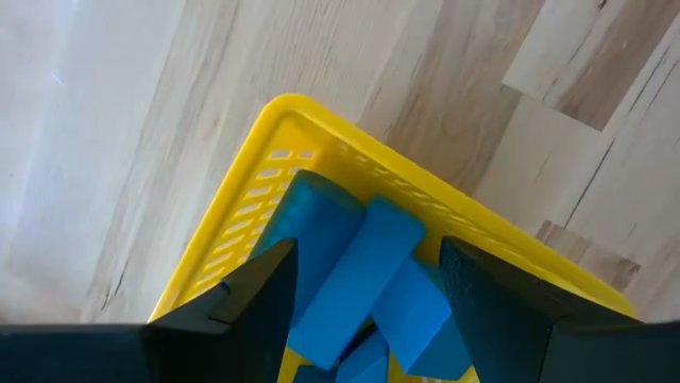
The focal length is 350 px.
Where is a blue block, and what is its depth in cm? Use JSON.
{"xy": [390, 233], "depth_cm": 12.7}
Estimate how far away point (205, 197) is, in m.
0.158
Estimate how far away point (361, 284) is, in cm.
13.1
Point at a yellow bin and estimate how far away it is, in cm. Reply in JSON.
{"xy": [341, 157], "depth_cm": 14.4}
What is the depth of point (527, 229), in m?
0.144
